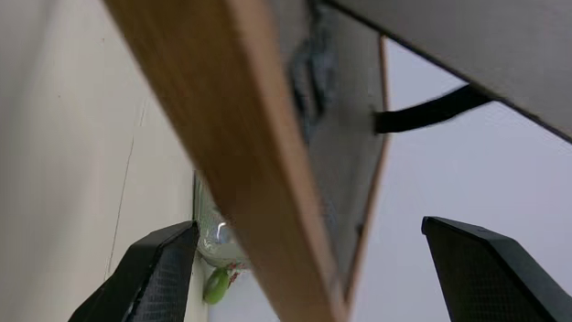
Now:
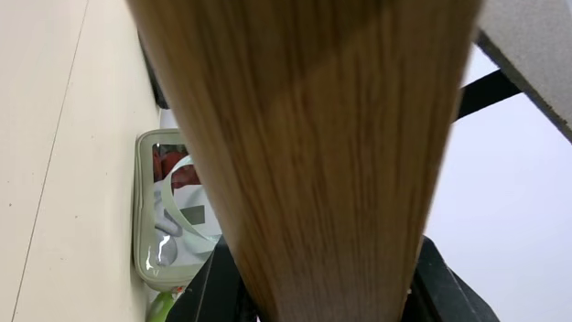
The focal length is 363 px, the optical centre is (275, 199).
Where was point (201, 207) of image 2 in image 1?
hidden
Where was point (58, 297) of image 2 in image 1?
hidden
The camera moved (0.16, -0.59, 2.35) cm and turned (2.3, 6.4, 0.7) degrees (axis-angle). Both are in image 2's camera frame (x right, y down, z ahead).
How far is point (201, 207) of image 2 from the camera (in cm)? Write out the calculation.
Match in image 1: hidden, so can't triangulate
Estimated depth ~ 50.0 cm
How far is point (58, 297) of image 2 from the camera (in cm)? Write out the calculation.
Match in image 1: hidden, so can't triangulate
Estimated depth ~ 27.5 cm
